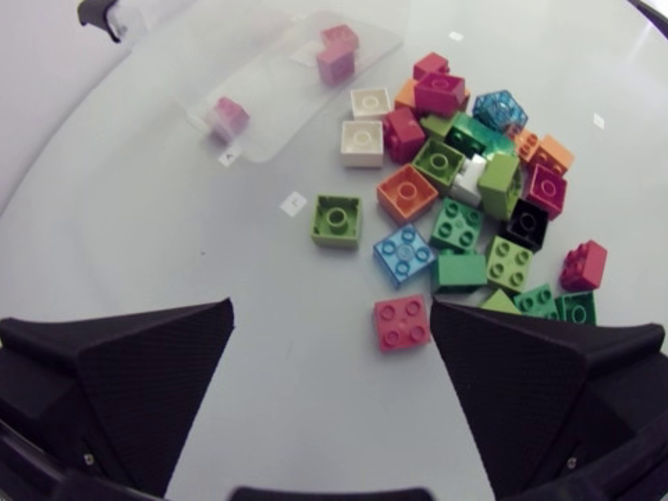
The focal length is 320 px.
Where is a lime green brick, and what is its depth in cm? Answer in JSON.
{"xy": [336, 215], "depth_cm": 22.0}
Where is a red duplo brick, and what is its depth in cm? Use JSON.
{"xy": [586, 259], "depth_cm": 16.7}
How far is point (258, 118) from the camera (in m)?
0.221
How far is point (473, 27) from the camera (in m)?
0.313
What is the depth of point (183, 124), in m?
0.305
